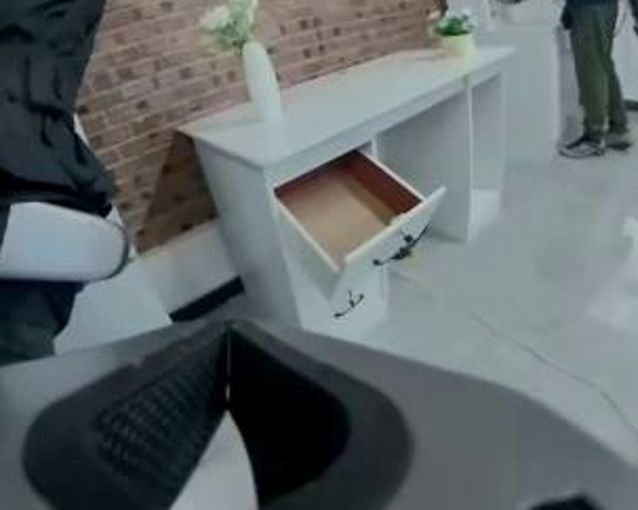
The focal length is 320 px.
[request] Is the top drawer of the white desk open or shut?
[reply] It is open.
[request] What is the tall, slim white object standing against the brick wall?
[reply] It is a white vase holding pale flowers.
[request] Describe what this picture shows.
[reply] A tilted view of a room with a white desk against a brick wall, its top drawer pulled out, flowers on top, a person's legs in the background, and part of a grey and black device in the foreground.
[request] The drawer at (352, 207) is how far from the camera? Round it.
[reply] About 83 cm from the camera.
